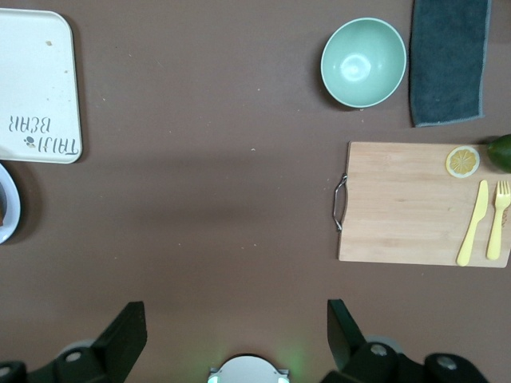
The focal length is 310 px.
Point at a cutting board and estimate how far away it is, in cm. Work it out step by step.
Pixel: (409, 211)
Opposite edges: (424, 263), (429, 144)
Size in the image = √((429 − 424)² + (263 − 144)²) = 119 px
Actual size ≈ 23.7 cm
Distance from the camera = focal length × actual size / size in the image = 310 × 23.7 / 119 = 61.7 cm
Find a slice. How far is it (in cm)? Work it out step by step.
Pixel: (464, 159)
Opposite edges: (445, 161), (479, 161)
Size in the image = 479 − 445 = 34 px
Actual size ≈ 5.9 cm
Distance from the camera = focal length × actual size / size in the image = 310 × 5.9 / 34 = 53.8 cm
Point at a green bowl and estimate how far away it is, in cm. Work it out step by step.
Pixel: (364, 55)
Opposite edges: (363, 18), (363, 107)
Size in the image = 107 − 18 = 89 px
Actual size ≈ 13.6 cm
Distance from the camera = focal length × actual size / size in the image = 310 × 13.6 / 89 = 47.4 cm
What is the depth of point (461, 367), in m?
0.092
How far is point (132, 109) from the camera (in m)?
0.571
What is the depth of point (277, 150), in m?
0.578
